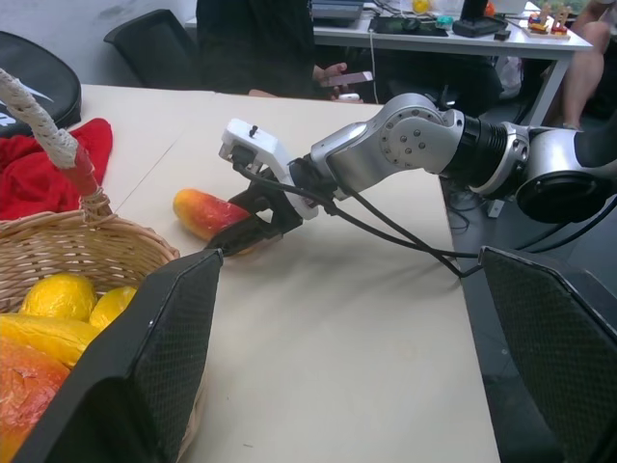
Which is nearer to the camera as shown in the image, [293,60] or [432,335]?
[432,335]

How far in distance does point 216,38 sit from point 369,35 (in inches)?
17.38

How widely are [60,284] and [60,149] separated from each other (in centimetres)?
11.9

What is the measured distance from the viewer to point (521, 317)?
0.272ft

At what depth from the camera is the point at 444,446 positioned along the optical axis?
260mm

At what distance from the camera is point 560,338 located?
2.78 inches

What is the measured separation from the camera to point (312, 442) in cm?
25.8

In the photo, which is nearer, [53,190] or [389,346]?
[389,346]

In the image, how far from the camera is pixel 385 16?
1114 mm

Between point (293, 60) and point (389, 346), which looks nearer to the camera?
point (389, 346)

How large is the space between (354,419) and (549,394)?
22.4 cm

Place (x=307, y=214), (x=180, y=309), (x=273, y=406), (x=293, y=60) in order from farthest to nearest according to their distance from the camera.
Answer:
(x=293, y=60), (x=307, y=214), (x=273, y=406), (x=180, y=309)

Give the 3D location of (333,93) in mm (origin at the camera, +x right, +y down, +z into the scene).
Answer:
(70, -385, 1041)

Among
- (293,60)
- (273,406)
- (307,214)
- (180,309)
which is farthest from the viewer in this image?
(293,60)

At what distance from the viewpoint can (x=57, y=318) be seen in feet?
0.885

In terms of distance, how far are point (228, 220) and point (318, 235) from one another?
0.098 m

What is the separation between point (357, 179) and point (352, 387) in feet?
0.572

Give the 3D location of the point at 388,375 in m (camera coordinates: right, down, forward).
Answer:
(0.064, 0.113, 0.300)

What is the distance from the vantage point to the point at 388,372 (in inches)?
11.85

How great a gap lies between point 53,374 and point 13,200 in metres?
0.322

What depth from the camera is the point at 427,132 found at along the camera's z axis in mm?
305

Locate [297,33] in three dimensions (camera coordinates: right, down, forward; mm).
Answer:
(-26, -509, 960)

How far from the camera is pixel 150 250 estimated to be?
29.9cm
